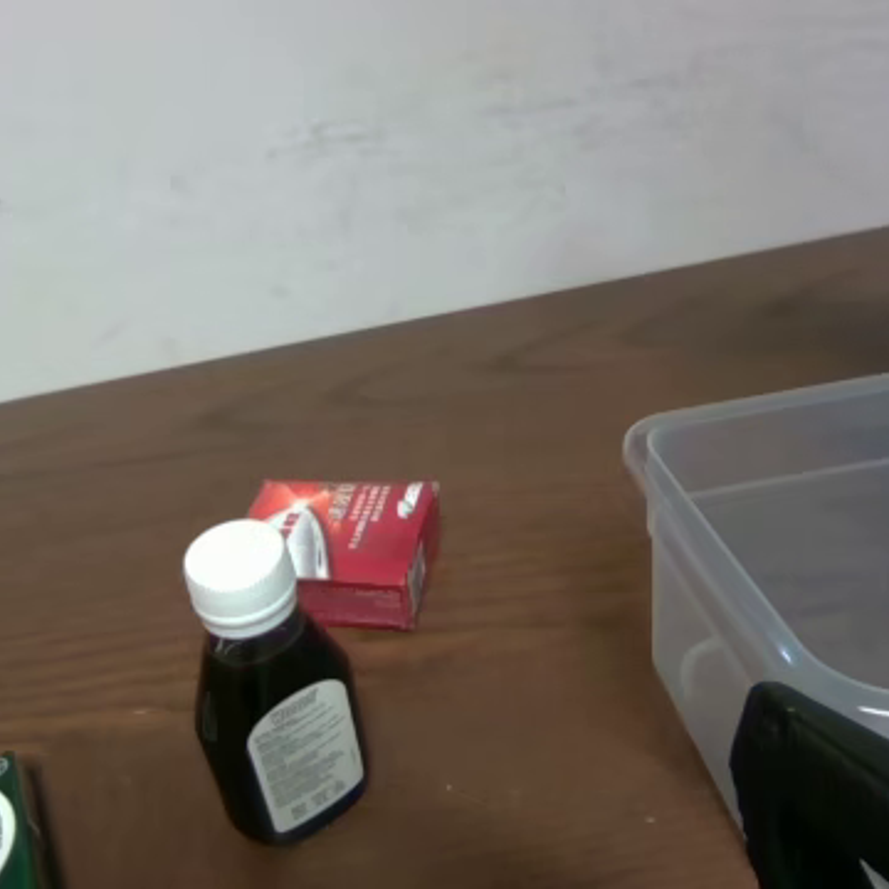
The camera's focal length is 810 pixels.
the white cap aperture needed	0.03 m
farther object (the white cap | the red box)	The red box
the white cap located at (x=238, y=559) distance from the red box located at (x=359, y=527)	0.13 m
